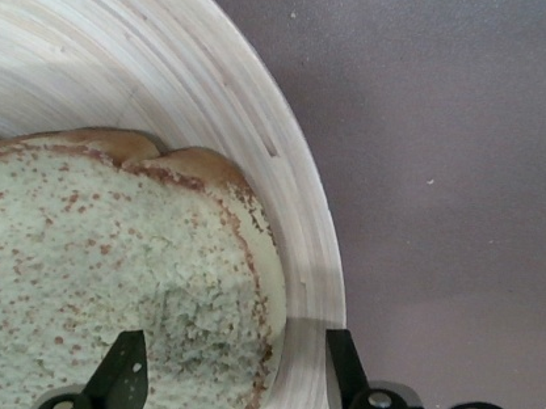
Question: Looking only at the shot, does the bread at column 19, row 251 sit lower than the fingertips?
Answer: No.

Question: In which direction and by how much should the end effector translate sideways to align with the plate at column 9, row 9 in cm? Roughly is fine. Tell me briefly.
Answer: From here, 7 cm to the left.

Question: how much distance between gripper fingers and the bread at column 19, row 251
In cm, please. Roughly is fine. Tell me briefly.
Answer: Something like 8 cm.

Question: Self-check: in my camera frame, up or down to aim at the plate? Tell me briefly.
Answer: Move the hand up.

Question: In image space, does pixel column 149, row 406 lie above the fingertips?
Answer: No.

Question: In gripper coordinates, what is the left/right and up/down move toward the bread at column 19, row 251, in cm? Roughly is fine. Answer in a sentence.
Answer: It's 7 cm to the left and 3 cm up in the gripper's frame.

